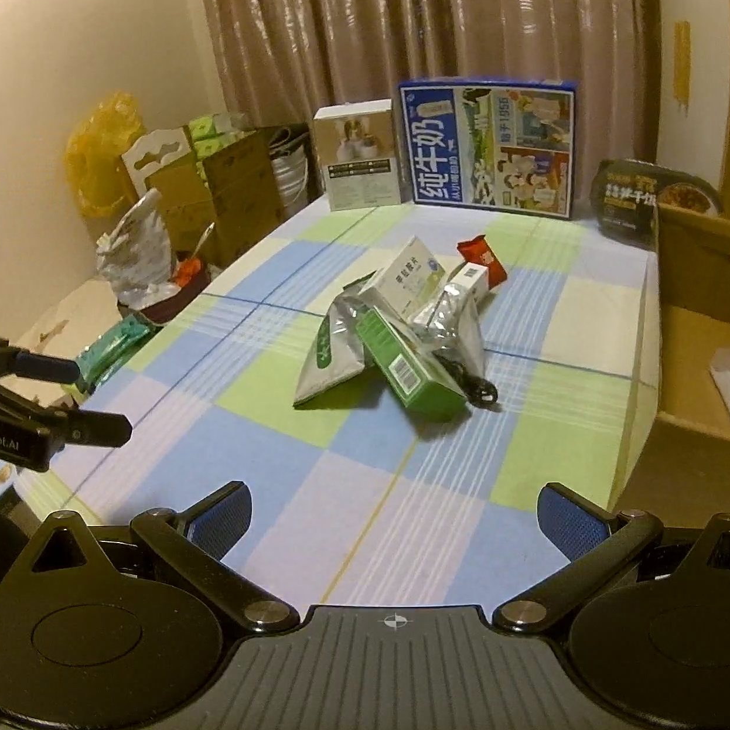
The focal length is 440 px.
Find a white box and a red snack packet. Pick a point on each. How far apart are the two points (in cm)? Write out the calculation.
White box: at (413, 275), depth ~ 46.1 cm
Red snack packet: at (481, 257), depth ~ 50.1 cm
Difference in the image plane ~ 8.9 cm
Depth difference = 50.1 - 46.1 = 4.0 cm
Straight-line distance = sqrt(difference in the image plane**2 + depth difference**2) = sqrt(8.9**2 + 4.0**2) = 9.8 cm
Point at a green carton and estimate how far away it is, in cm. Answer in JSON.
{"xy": [411, 365], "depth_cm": 36.1}
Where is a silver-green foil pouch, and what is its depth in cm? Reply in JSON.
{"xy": [331, 350], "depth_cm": 42.0}
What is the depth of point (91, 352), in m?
0.78
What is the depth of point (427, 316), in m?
0.43
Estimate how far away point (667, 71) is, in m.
0.81
